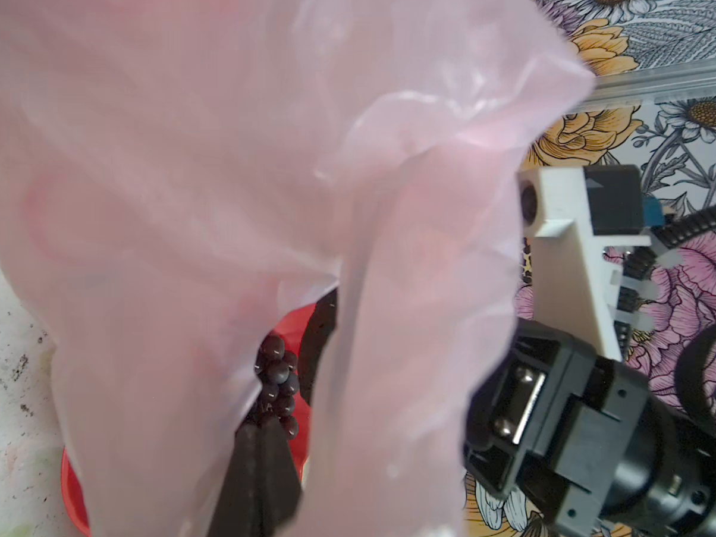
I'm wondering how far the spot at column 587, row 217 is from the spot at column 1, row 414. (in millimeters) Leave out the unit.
301
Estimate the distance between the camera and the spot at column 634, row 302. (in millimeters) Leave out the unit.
223
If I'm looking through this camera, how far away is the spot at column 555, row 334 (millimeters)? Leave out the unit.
184
